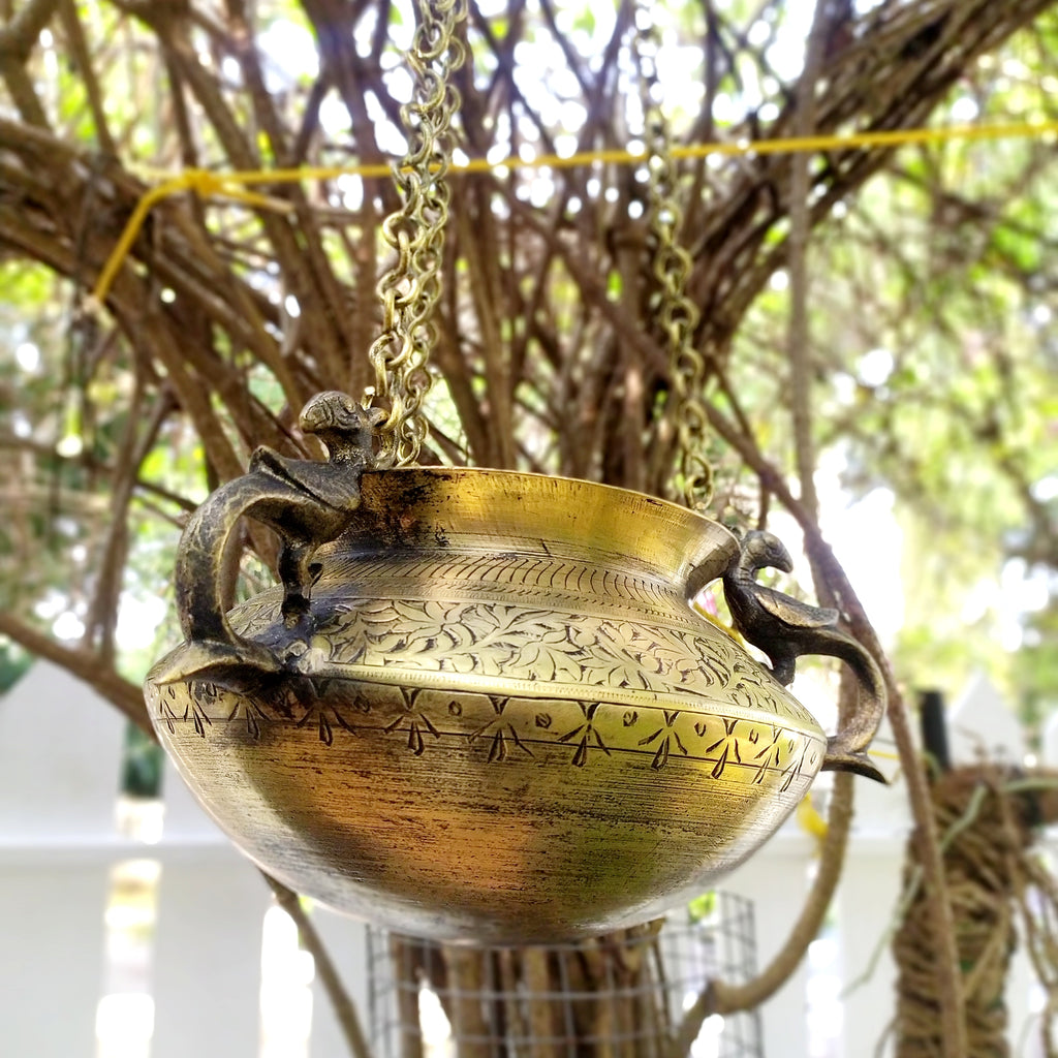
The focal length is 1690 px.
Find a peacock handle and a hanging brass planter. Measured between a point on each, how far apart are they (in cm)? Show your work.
Peacock handle: at (297, 525), depth ≈ 45.1 cm
Hanging brass planter: at (479, 695), depth ≈ 42.5 cm
Offset across the image ≈ 6.6 cm
Depth offset = 45.1 − 42.5 = 2.6 cm
Total distance = √(offset across the image² + depth offset²) = √(6.6² + 2.6²) = 7.1 cm
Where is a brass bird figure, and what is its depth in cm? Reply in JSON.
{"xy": [800, 638], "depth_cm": 52.5}
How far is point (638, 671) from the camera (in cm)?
44.4
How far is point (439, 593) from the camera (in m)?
0.461
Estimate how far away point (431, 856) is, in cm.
44.4
